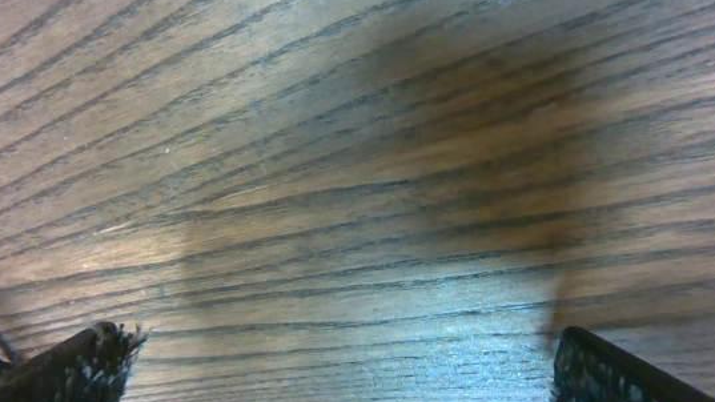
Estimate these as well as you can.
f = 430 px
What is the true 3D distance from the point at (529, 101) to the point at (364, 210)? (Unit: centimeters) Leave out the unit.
4.3
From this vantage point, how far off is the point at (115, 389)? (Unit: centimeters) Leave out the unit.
9.0
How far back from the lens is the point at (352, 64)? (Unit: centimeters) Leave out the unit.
9.3
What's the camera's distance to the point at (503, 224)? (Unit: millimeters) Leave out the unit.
98
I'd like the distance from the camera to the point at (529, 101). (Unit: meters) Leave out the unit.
0.088
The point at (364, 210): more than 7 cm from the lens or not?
Yep
